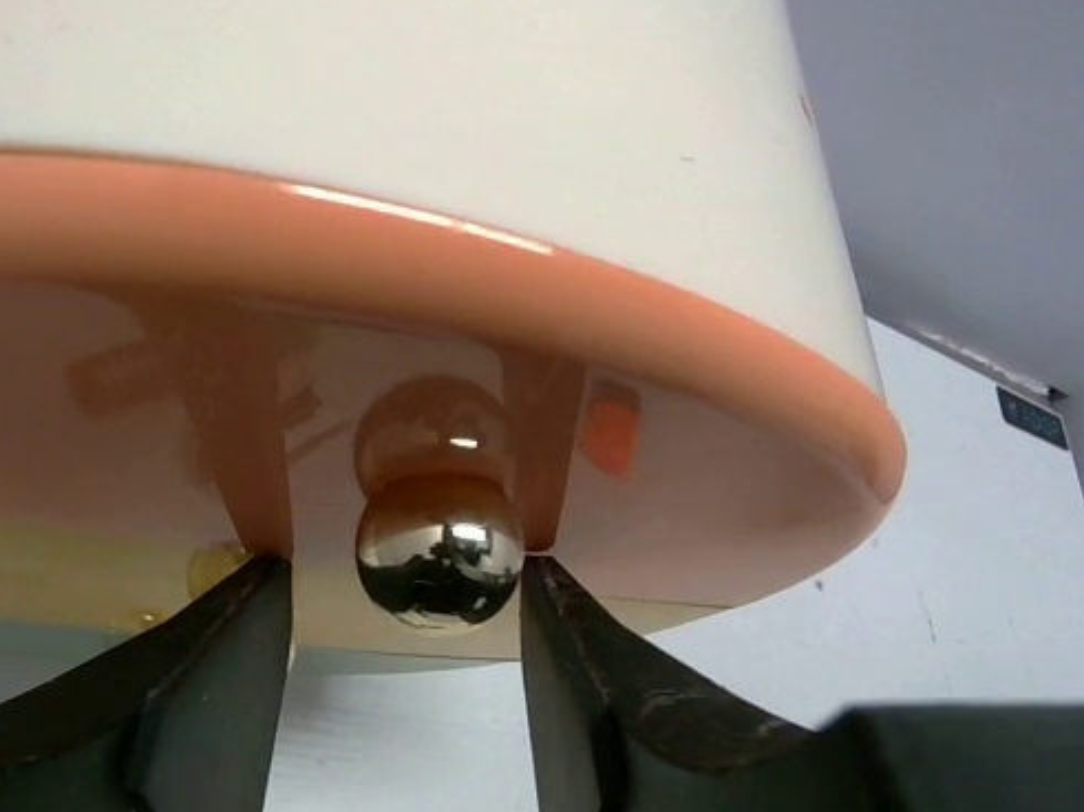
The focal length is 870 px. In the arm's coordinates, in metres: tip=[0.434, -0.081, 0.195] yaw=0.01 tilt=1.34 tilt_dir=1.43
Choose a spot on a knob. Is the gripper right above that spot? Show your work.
Knob: at (440, 550)
Where the gripper would land: (402, 573)
Error right in the picture: about -0.011 m, after correcting for the viewing angle (in raw pixels, the point is right of the landing spot)
Error up in the picture: about -0.007 m, after correcting for the viewing angle (in raw pixels, the point is above the landing spot)
Picture right, in the arm's axes = (cos(yaw), sin(yaw)) = (cos(0.01), sin(0.01)) = (1.000, 0.010)
Picture up, in the arm's axes = (-sin(yaw), cos(yaw)) = (-0.010, 1.000)
Move = error right * picture right + error up * picture up = -0.011 * (1.000, 0.010) + (-0.007) * (-0.010, 1.000) = (-0.011, -0.007) m
Target = tip + move = (0.434, -0.081) + (-0.011, -0.007) = (0.423, -0.088) m
Distance to move = sqrt((-0.011)^2 + (-0.007)^2) = 0.013 m
Lined up (within 0.02 m)? 0.013 < 0.02, so yes
